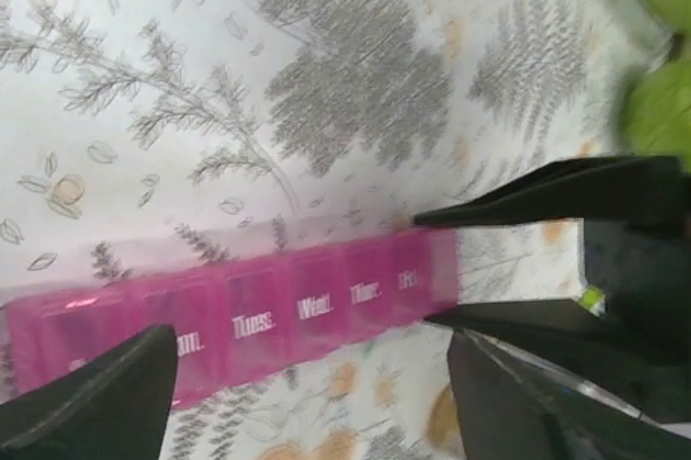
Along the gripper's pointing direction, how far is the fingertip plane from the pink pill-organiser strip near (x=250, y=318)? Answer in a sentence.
The along-axis distance from the fingertips to the pink pill-organiser strip near (x=250, y=318) works out to 1.3 in.
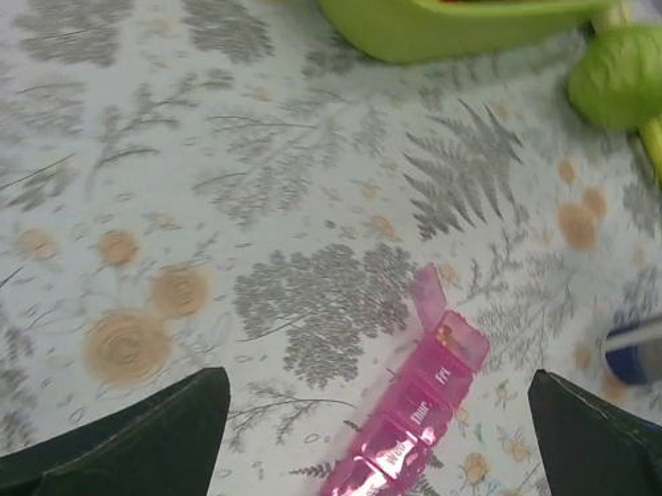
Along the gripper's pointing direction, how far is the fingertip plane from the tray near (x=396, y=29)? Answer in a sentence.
The along-axis distance from the fingertips to the tray near (x=396, y=29) works out to 11.7 in.
